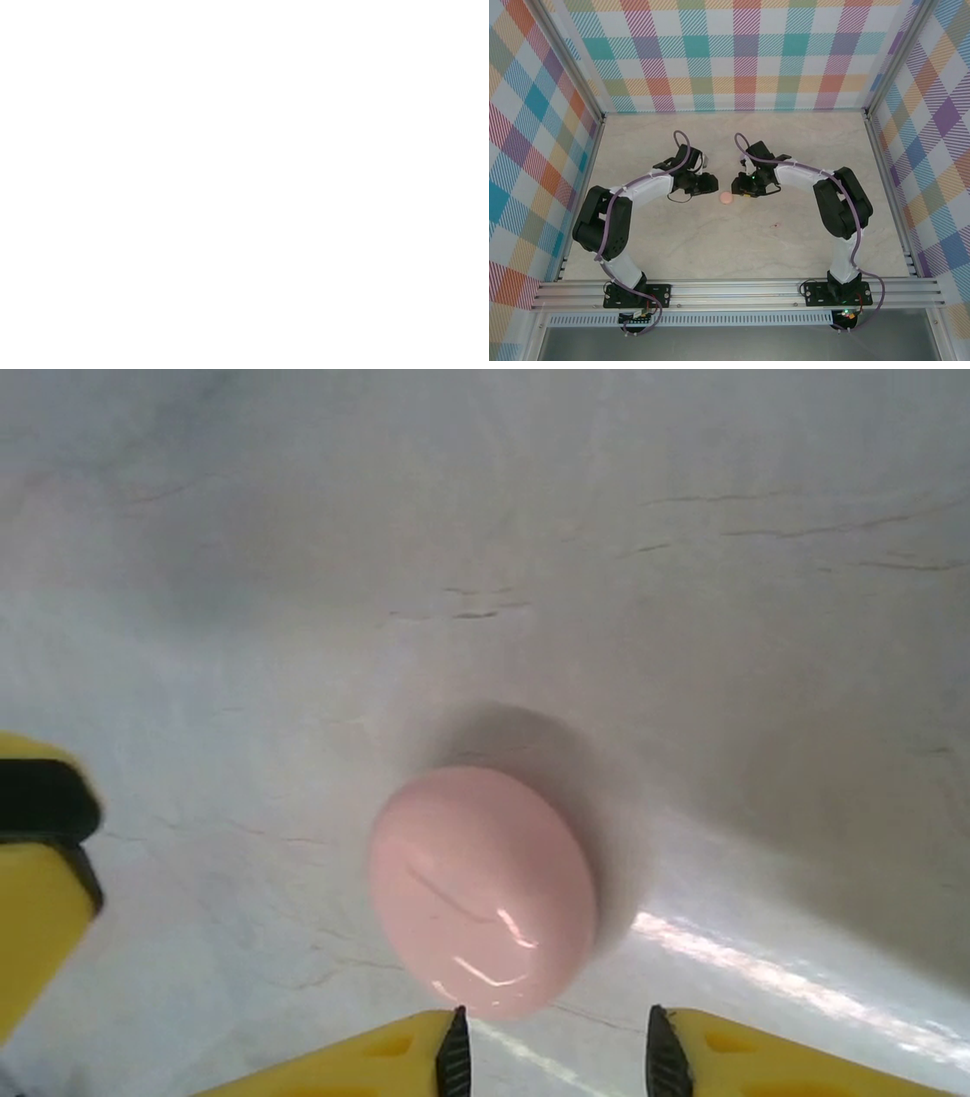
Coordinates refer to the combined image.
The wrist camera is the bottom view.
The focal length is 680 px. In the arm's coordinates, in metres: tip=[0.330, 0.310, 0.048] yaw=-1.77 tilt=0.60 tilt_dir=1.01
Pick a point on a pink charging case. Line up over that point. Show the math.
Pink charging case: at (482, 891)
Spot straight below the gripper: (665, 938)
Gap right in the picture ~ -0.026 m
Gap up in the picture ~ 0.010 m
Picture right, in the arm's axes = (cos(yaw), sin(yaw)) = (cos(-1.77), sin(-1.77)) = (-0.198, -0.980)
Picture up, in the arm's axes = (-sin(yaw), cos(yaw)) = (0.980, -0.198)
Move = gap right * picture right + gap up * picture up = -0.026 * (-0.198, -0.980) + 0.010 * (0.980, -0.198) = (0.015, 0.024) m
New position = tip + move = (0.330, 0.310) + (0.015, 0.024) = (0.345, 0.334) m
Distance to move = sqrt(0.015**2 + 0.024**2) = 0.028 m
Lined up to begin with (within 0.02 m)? 0.028 >= 0.02, so no
